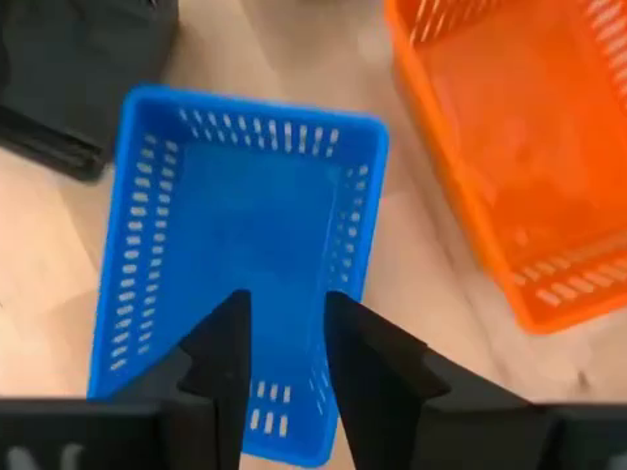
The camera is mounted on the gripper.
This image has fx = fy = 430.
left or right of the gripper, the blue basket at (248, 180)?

Easy: left.

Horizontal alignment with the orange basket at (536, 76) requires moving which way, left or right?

Easy: right.

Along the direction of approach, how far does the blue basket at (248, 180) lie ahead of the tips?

13.4 centimetres from the fingertips.

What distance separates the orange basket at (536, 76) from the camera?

Depth: 21.3 centimetres.

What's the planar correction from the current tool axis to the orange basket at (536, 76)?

The gripper should go 13.3 centimetres to the right and 5.7 centimetres up.

